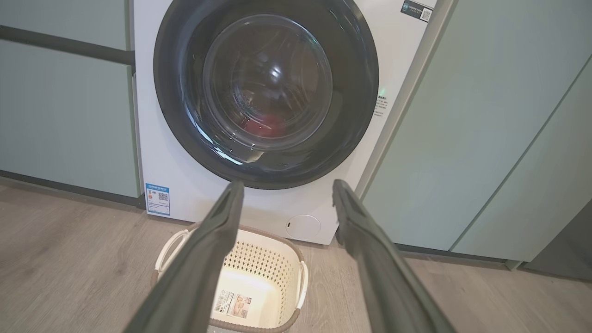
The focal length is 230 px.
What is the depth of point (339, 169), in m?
0.628
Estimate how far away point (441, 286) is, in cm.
77.5
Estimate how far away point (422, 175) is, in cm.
65.3
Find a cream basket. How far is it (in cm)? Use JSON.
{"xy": [264, 273], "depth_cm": 62.2}
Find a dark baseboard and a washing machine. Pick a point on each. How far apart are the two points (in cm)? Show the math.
Dark baseboard: at (128, 200), depth ≈ 69.5 cm
Washing machine: at (270, 75), depth ≈ 53.3 cm
Difference in the image plane ≈ 56.2 cm
Depth difference = 69.5 - 53.3 = 16.2 cm
Total distance = √(difference in the image plane² + depth difference²) = √(56.2² + 16.2²) = 58.5 cm
